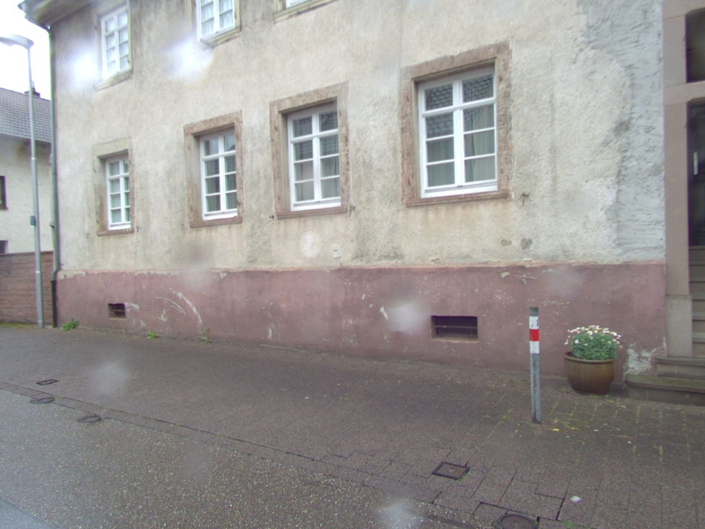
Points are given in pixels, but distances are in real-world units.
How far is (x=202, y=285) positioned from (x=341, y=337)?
2826mm

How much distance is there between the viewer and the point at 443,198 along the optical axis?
6.15m

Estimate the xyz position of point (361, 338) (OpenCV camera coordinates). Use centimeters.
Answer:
(11, 97, 678)

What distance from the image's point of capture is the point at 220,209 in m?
9.06

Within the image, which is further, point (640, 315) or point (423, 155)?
point (423, 155)

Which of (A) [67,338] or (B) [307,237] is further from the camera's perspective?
(A) [67,338]

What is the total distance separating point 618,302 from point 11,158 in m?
22.5

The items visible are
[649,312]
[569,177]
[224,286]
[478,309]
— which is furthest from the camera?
[224,286]

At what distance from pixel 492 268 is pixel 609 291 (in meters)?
1.19

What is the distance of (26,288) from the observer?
37.6 ft

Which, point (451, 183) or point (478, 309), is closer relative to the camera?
point (478, 309)

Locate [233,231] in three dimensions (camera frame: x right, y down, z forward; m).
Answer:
(-1.93, -0.51, 7.97)

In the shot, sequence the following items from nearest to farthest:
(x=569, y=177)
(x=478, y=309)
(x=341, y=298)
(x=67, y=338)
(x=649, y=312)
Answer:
(x=649, y=312), (x=569, y=177), (x=478, y=309), (x=341, y=298), (x=67, y=338)

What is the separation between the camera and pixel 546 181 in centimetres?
557

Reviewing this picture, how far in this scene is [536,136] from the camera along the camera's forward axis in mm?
5640

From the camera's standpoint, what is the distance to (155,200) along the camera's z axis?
8.99 meters

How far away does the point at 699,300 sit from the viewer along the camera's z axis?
4945 mm

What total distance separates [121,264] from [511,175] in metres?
7.43

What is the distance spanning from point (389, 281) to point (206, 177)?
403cm

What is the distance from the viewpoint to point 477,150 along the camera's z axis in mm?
6563

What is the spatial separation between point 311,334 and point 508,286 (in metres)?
2.86

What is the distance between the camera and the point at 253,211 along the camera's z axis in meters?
7.77

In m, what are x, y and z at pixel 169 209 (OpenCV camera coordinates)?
(-3.29, -0.95, 8.80)
